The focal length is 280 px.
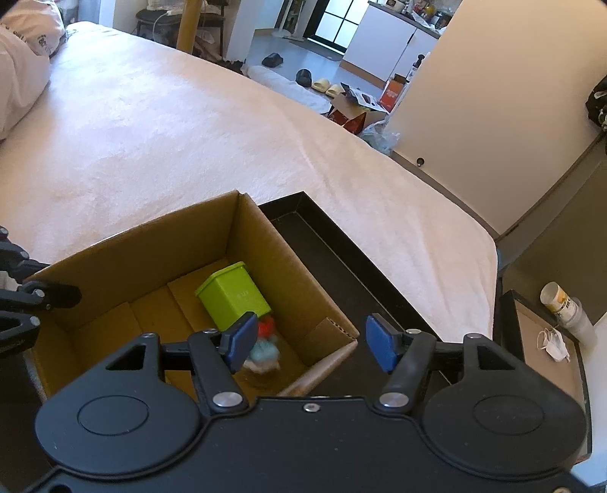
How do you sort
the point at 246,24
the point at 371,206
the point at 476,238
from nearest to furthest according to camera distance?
1. the point at 371,206
2. the point at 476,238
3. the point at 246,24

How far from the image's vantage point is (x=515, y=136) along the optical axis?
1.045 m

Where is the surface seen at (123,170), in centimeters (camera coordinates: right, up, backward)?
(-25.6, 10.7, -31.1)

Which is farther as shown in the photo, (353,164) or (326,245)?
(353,164)

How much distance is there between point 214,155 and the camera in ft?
1.281

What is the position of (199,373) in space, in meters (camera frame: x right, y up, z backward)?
(-0.029, -0.033, -0.065)

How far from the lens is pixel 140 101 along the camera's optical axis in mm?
415

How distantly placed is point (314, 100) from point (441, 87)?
0.780 metres

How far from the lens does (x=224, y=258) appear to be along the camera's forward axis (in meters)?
0.281

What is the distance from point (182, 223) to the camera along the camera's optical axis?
20.5 centimetres

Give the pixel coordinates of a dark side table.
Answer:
(536,354)

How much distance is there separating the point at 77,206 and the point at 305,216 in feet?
0.984

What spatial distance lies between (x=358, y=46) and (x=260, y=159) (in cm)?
248.1

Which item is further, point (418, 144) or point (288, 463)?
point (418, 144)

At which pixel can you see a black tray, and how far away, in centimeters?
(341, 257), 34.8 centimeters

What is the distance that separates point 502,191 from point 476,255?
3.697 ft

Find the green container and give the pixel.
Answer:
[235,299]

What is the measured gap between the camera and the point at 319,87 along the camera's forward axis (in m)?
1.727

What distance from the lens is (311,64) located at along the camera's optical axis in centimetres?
209.3

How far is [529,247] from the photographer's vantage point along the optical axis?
0.515 metres
